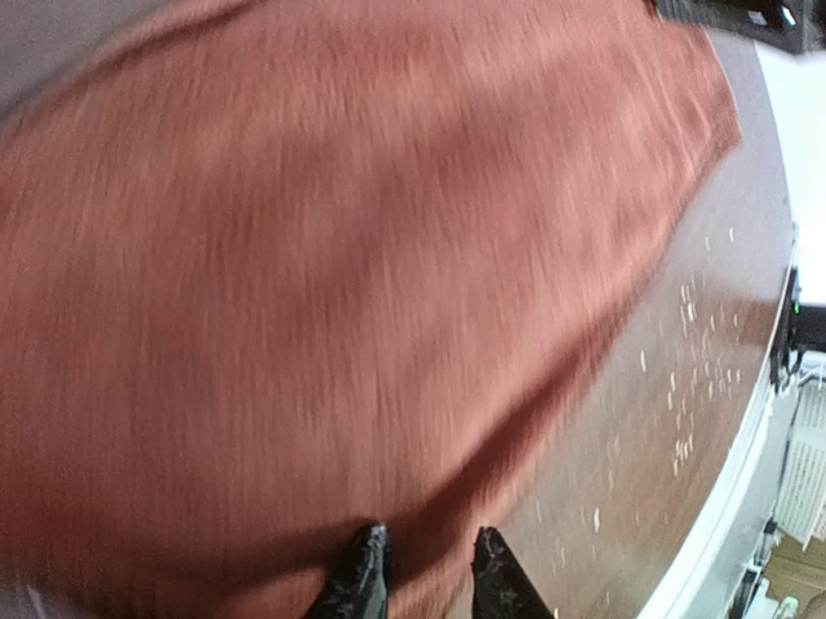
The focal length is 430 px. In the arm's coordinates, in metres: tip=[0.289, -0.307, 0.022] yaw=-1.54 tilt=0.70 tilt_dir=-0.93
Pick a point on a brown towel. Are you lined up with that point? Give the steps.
Brown towel: pixel (325, 244)
Spot straight below the gripper: (398, 524)
Offset right in the picture ≈ -0.019 m
Offset up in the picture ≈ 0.070 m
Picture right, in the arm's axes = (cos(yaw), sin(yaw)) = (cos(-1.54), sin(-1.54)) = (0.031, -1.000)
Picture up, in the arm's axes = (-sin(yaw), cos(yaw)) = (1.000, 0.031)
Move = offset right * picture right + offset up * picture up = -0.019 * (0.031, -1.000) + 0.070 * (1.000, 0.031) = (0.069, 0.021) m
Target = tip + move = (0.289, -0.307) + (0.069, 0.021) = (0.358, -0.286) m
Distance to move = sqrt(0.069^2 + 0.021^2) = 0.072 m
Lined up (within 0.02 m)? 0.072 >= 0.02, so no
